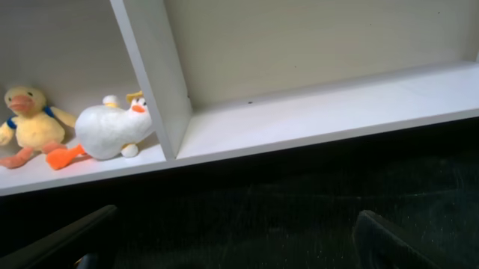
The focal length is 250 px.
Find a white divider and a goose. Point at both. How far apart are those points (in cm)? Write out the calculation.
White divider: pixel (153, 75), depth: about 29.3 cm
Goose: pixel (112, 131), depth: about 31.9 cm
Difference in the image plane: about 9.2 cm
Depth difference = 31.9 - 29.3 = 2.6 cm
Distance = sqrt(difference in the image plane^2 + depth difference^2) = sqrt(9.2^2 + 2.6^2) = 9.6 cm
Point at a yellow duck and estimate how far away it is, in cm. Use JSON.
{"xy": [31, 119], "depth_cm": 38.7}
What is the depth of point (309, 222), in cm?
30.2
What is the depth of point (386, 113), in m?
0.333
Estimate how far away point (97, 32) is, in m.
0.384
